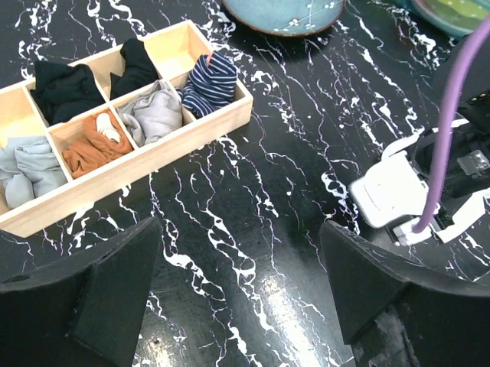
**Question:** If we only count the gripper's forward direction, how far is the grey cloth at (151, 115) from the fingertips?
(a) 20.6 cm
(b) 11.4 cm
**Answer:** (a) 20.6 cm

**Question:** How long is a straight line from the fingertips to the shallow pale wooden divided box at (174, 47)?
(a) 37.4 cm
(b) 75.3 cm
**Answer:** (a) 37.4 cm

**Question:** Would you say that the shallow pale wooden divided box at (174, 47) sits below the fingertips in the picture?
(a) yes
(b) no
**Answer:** (b) no

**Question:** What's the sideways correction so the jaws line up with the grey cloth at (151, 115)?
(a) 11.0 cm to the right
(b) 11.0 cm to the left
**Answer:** (b) 11.0 cm to the left

